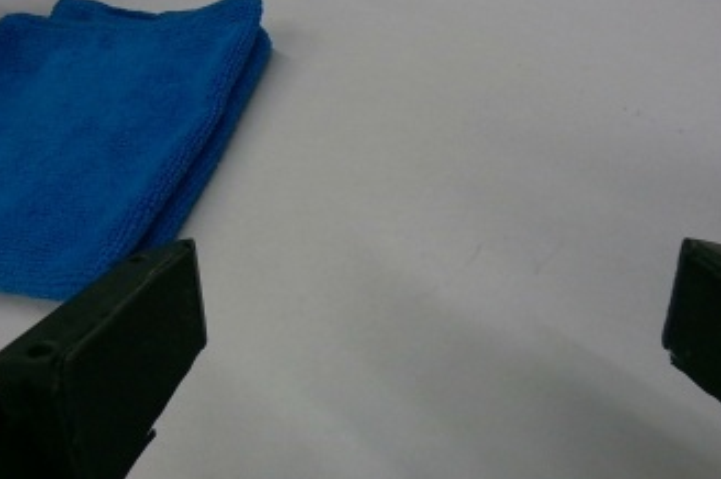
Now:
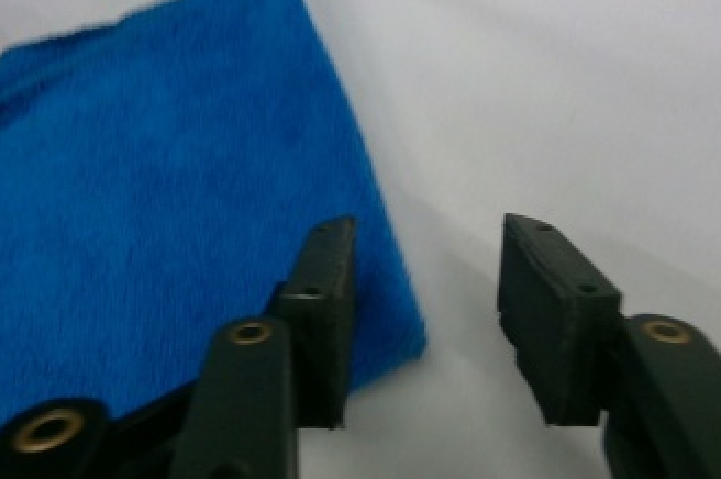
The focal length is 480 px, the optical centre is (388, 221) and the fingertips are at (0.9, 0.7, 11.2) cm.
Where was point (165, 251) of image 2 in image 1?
[82, 69]
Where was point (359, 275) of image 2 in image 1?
[166, 66]
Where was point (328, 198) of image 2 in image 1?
[171, 40]
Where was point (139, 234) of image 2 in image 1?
[60, 74]
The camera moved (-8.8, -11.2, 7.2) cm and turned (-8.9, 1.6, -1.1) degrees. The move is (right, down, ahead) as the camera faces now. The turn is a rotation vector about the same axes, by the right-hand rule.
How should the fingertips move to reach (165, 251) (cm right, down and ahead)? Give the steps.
In image 1: (82, 69)
Lens distortion: small
Without the rotation = (82, 69) rotated by (8.9, -1.6, 1.1) degrees = (45, -29)
Shift in y = -29 - 251 = -280 px
Pixels from centre = -29 - 221 = -250 px
Depth = (focal length · move down - pixels from centre · move ahead) / shift = (480 · (-11.2) - (-250) · 7.2) / (-280) = (-5376 - (-1800)) / (-280) = -3576 / (-280) = 12.8 cm
Right of the camera = (x - centre x) · depth / focal length = (165 - 388) · 12.8 / 480 = -5.9 cm
Down from the camera = (y - centre y) · depth / focal length = (251 - 221) · 12.8 / 480 = 0.8 cm
Offset = (right, down, depth) - fingertips = (-5.9, 0.8, 12.8) - (0.9, 0.7, 11.2) = (-6.8, 0.1, 1.6) cm
If I closed now, would that point be between the fingertips? no
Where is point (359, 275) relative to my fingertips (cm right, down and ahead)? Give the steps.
In image 1: (166, 66)
Lens distortion: small
Without the rotation = (166, 66) rotated by (8.9, -1.6, 1.1) degrees = (138, -29)
Shift in y = -29 - 275 = -304 px
Pixels from centre = -29 - 221 = -250 px
Depth = (focal length · move down - pixels from centre · move ahead) / shift = (480 · (-11.2) - (-250) · 7.2) / (-304) = (-5376 - (-1800)) / (-304) = -3576 / (-304) = 11.8 cm
Right of the camera = (x - centre x) · depth / focal length = (359 - 388) · 11.8 / 480 = -0.7 cm
Down from the camera = (y - centre y) · depth / focal length = (275 - 221) · 11.8 / 480 = 1.3 cm
Offset = (right, down, depth) - fingertips = (-0.7, 1.3, 11.8) - (0.9, 0.7, 11.2) = (-1.6, 0.6, 0.6) cm
If I closed now, would that point be between the fingertips? yes
